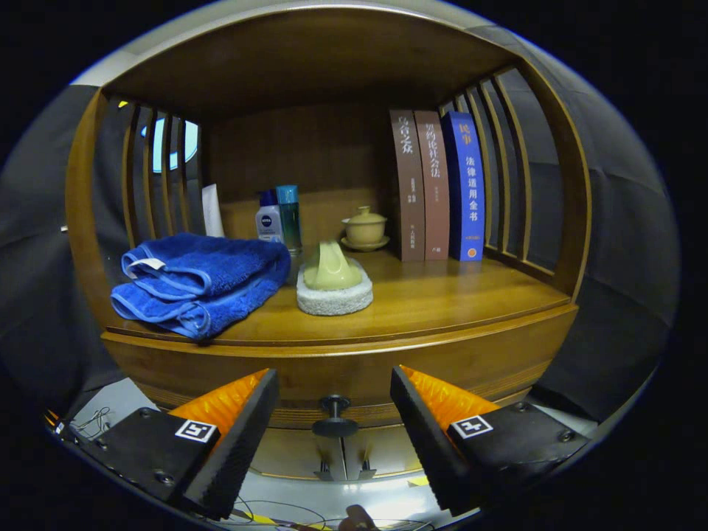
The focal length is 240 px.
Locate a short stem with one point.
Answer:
(335, 414)

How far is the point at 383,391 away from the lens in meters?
0.170

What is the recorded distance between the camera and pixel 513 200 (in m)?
0.286

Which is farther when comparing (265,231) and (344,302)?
(265,231)

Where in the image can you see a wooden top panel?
[313, 59]

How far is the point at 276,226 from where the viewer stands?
0.427 meters

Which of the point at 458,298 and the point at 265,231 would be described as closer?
the point at 458,298

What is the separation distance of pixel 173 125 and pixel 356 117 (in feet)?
1.212

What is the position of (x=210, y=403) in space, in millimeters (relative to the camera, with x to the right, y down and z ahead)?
(-66, 74, 80)

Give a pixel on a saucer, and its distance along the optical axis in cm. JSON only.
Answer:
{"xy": [366, 247], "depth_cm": 41.4}

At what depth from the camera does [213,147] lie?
16.21 inches

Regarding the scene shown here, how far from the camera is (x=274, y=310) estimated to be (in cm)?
22.3

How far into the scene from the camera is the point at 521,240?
27.7cm

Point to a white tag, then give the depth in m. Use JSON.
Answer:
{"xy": [149, 262], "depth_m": 0.193}

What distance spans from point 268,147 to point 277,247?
0.308 m

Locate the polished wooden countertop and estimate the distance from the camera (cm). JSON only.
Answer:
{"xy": [446, 302], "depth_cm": 22.0}

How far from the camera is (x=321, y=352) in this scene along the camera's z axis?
0.164 metres

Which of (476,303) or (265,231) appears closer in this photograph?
(476,303)

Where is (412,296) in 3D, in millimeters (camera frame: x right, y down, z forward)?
(60, 36, 239)

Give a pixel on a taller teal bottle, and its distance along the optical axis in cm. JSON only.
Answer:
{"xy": [289, 214], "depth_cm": 40.2}

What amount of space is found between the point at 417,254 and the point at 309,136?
35.0cm

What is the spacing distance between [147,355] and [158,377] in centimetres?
3.3

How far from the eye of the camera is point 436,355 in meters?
0.165
